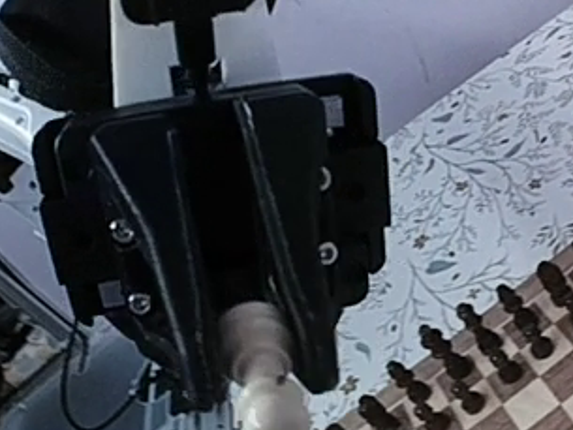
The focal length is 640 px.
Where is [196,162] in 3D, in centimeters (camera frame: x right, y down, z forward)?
(-2.4, -1.4, 17.0)

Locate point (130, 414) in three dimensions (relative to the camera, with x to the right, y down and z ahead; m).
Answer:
(-0.194, 0.243, 0.749)

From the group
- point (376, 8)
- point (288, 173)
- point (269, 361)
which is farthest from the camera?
point (376, 8)

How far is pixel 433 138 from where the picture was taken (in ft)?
2.451

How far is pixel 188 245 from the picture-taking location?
0.130 m

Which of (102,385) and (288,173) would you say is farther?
(102,385)

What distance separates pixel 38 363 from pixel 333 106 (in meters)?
1.017

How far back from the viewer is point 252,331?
0.116m

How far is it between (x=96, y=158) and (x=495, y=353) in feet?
1.109

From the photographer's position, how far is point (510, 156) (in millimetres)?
619

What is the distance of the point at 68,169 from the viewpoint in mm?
171

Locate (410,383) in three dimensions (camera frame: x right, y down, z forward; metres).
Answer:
(0.087, 0.119, 0.435)

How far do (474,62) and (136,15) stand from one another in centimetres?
76.9

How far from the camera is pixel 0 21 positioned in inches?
8.55

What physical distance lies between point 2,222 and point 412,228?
1.928 feet

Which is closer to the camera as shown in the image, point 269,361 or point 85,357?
point 269,361

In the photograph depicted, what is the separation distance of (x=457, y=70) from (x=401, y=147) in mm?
167

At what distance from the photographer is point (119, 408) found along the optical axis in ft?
2.553

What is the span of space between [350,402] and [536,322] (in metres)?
0.181

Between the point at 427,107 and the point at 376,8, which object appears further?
the point at 427,107

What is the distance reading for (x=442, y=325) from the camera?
52.0 cm

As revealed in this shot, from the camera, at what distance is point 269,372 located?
106mm

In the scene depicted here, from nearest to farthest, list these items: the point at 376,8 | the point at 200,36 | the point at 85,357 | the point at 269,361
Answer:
1. the point at 269,361
2. the point at 200,36
3. the point at 376,8
4. the point at 85,357
